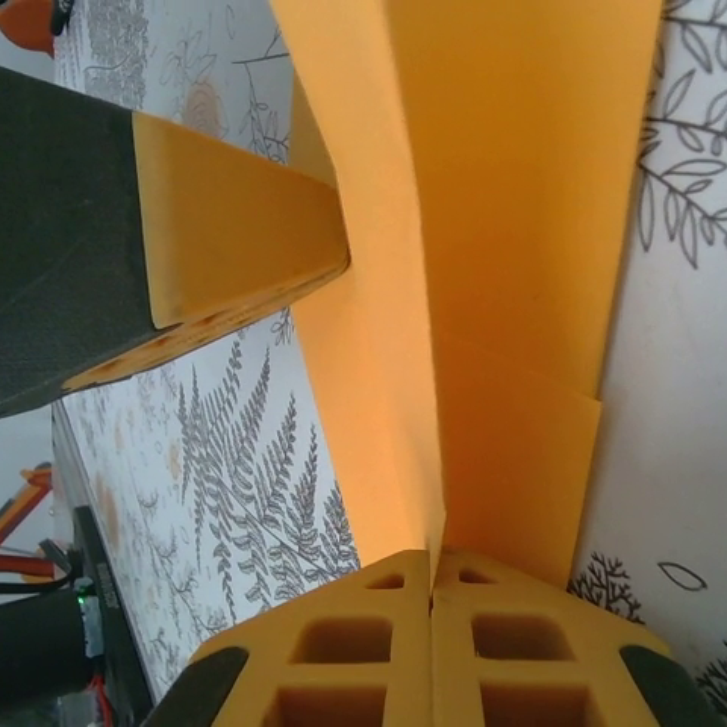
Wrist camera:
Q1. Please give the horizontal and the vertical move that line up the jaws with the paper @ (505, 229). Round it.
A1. right 1 cm, up 5 cm

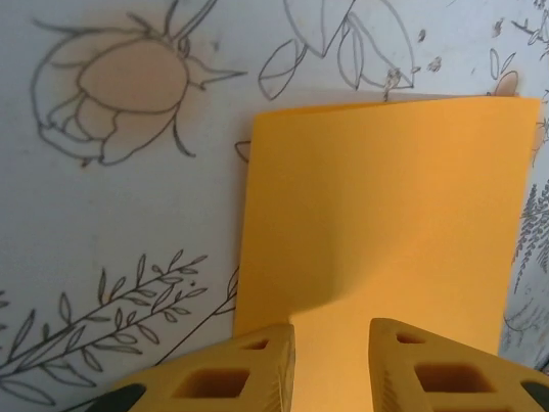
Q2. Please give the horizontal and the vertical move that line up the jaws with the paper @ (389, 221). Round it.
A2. right 1 cm, up 2 cm

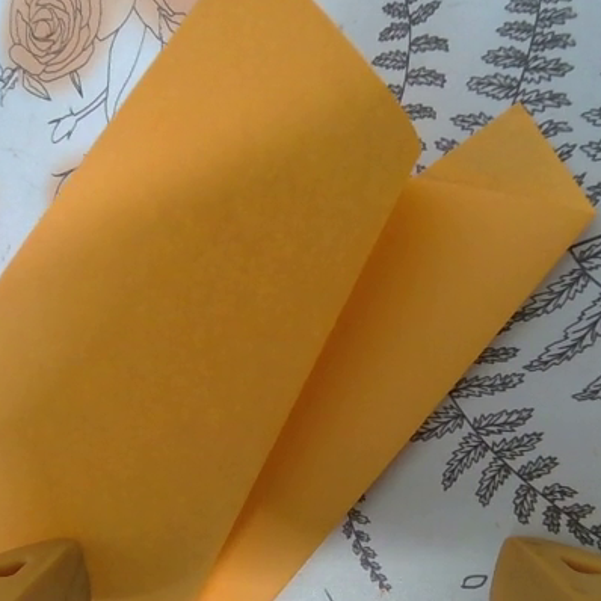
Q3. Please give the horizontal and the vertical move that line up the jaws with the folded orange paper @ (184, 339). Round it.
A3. left 2 cm, up 4 cm

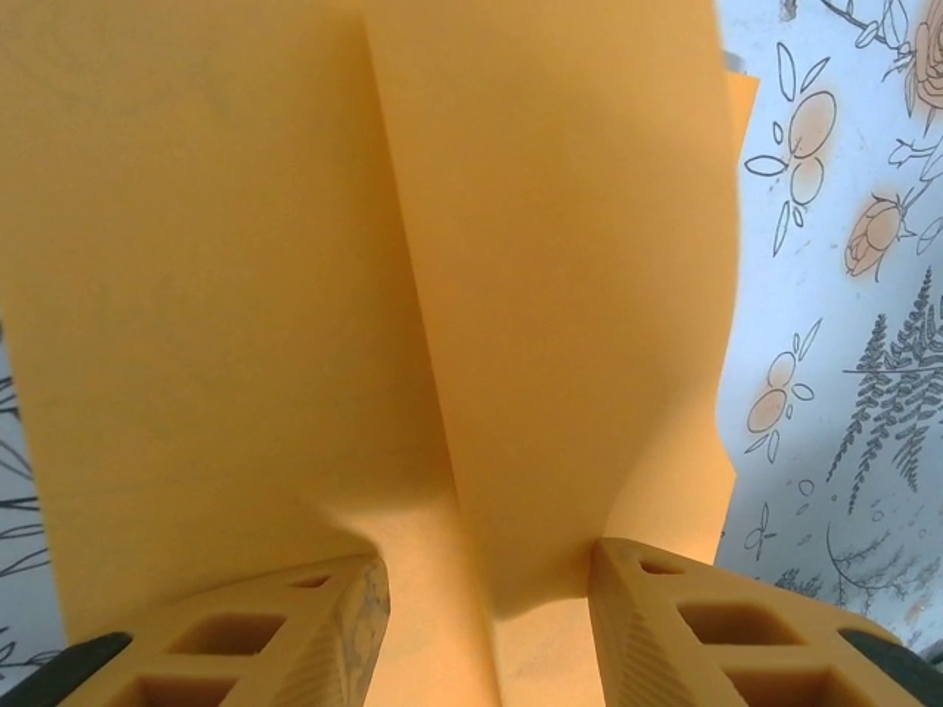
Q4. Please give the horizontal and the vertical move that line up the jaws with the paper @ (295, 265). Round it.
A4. left 2 cm, up 5 cm

